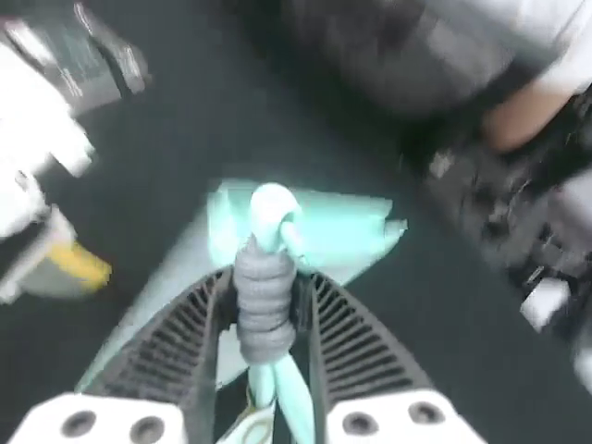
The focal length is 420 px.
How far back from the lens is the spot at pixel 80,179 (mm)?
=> Roughly 337 mm
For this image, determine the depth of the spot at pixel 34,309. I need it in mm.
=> Roughly 293 mm
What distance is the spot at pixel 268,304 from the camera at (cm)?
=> Roughly 12.5 cm
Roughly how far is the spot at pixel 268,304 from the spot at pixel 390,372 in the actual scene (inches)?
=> Roughly 1.9 in
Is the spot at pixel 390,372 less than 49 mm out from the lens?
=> No
